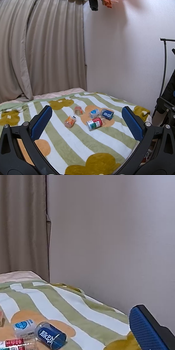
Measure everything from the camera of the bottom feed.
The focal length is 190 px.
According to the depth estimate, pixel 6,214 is 121.8 cm from the camera.
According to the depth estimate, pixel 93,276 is 107.1 cm from the camera.
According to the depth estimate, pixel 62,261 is 128.0 cm from the camera.
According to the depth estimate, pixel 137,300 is 86.3 cm from the camera.
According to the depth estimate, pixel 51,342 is 48.7 cm from the camera.
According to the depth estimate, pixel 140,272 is 84.1 cm from the camera.
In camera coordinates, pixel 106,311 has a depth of 72.2 cm.
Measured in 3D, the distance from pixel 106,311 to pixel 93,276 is 37.0 cm.
